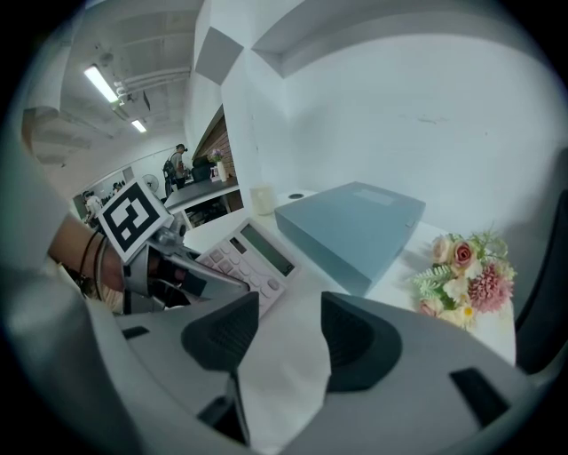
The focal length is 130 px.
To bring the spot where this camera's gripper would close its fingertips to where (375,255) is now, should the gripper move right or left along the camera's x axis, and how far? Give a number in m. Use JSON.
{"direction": "right", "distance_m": 0.123}

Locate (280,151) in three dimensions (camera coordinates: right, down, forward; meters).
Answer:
(-0.036, -0.374, 0.628)

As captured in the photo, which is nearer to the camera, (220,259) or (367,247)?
(220,259)

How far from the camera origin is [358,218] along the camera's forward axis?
0.776 feet

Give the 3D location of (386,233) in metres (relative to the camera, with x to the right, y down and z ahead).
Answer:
(0.160, 0.013, 0.189)

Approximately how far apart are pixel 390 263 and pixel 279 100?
775 millimetres

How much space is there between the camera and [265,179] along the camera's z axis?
2.081ft

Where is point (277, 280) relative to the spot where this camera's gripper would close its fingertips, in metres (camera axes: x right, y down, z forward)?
(-0.006, 0.013, 0.047)

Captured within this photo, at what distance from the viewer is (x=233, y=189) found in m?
1.21

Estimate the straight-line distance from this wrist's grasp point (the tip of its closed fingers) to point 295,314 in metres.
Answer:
0.09

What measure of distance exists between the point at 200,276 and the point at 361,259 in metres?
0.19

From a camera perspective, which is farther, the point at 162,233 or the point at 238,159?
the point at 238,159

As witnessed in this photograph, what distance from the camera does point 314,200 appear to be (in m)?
0.32

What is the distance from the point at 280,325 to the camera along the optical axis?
152 millimetres

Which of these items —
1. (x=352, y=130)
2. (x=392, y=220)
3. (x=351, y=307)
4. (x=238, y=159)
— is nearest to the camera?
(x=351, y=307)

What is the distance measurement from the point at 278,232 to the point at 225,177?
1363mm

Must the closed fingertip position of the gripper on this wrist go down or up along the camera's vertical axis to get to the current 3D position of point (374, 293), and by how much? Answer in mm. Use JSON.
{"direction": "down", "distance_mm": 47}

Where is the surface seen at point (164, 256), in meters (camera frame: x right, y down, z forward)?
(-0.125, 0.032, 0.105)

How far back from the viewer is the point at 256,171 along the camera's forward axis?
655 mm

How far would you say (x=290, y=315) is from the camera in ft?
0.54

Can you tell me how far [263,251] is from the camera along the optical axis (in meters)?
0.16

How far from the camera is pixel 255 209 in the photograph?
1.460 ft

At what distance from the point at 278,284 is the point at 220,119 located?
5.667 feet

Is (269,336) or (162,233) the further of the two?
(269,336)

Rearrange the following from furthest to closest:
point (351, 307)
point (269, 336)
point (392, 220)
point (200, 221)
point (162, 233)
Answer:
point (200, 221)
point (392, 220)
point (269, 336)
point (162, 233)
point (351, 307)

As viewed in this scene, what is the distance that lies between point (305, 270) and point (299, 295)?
0.165 ft

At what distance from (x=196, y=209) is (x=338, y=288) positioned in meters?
2.75
